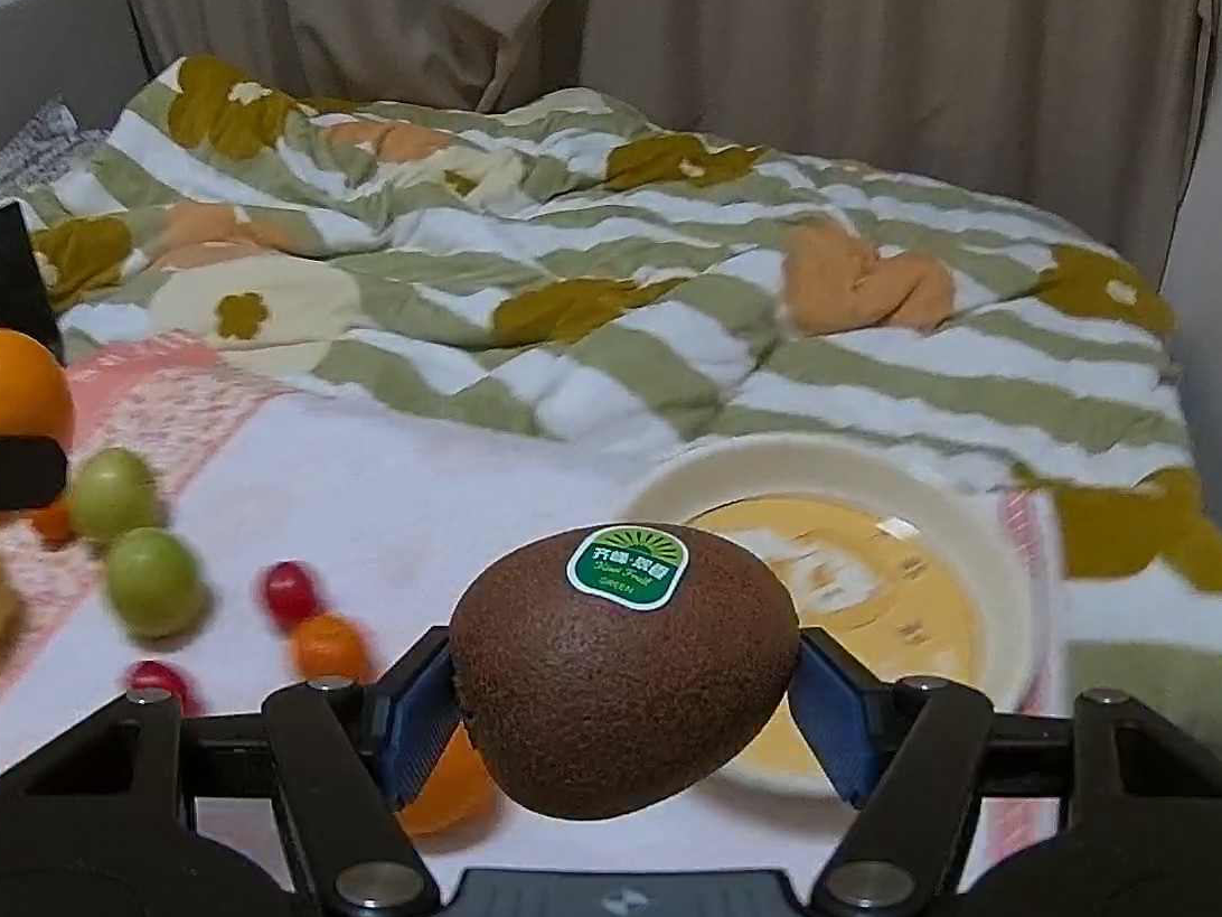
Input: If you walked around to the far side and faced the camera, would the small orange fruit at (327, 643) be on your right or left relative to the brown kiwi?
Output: Right
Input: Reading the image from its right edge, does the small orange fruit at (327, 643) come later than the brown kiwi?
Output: Yes
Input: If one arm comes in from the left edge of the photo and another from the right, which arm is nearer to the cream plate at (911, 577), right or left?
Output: Right
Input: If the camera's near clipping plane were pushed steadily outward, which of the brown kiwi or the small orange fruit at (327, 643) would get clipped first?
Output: The brown kiwi
